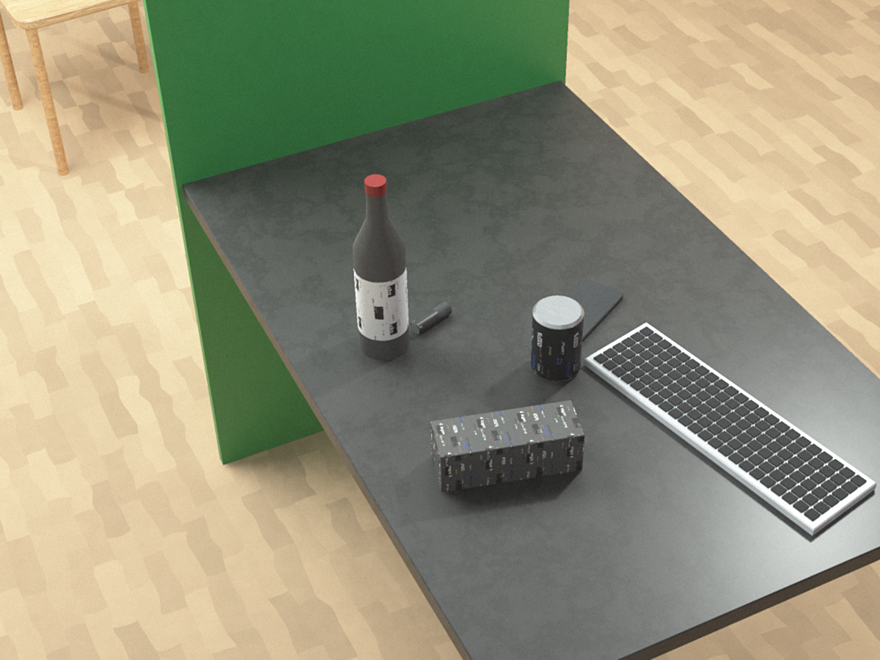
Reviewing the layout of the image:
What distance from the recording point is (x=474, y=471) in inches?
75.19

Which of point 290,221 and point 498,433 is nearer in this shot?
point 498,433

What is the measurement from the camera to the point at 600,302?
2.209m

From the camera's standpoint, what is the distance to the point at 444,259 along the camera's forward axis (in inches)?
90.95

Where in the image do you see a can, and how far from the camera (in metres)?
[556,338], 2.026 metres

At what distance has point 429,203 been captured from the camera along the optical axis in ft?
7.970

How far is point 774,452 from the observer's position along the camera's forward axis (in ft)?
6.401

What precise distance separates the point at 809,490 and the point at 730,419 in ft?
0.525

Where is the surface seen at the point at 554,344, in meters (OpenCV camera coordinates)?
(0.165, 0.021, 2.033)

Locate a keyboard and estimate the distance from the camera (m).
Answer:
(732, 428), 1.984 m

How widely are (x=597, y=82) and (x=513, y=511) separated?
2.394 metres

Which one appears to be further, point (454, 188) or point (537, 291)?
point (454, 188)

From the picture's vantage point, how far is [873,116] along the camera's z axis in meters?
3.907

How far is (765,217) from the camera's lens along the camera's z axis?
3.563 meters

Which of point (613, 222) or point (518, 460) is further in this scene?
point (613, 222)

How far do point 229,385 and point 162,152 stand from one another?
3.979 feet

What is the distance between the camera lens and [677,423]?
1.997 metres

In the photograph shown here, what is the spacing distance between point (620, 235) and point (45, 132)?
212.3cm

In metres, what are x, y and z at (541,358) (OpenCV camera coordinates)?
(0.148, 0.041, 2.062)
